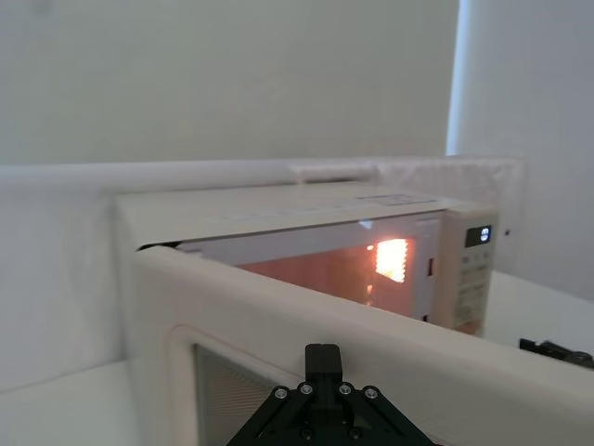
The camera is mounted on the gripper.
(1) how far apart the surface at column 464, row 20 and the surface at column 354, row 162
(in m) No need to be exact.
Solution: ~0.57 meters
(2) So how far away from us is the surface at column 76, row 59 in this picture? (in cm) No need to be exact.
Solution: ~52 centimeters
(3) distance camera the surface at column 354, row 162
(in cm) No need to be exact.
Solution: ~71 centimeters
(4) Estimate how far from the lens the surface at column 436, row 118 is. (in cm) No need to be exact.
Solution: ~97 centimeters
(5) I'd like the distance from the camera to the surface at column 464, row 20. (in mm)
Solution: ~941 millimeters
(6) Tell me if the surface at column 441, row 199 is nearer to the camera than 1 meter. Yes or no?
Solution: yes
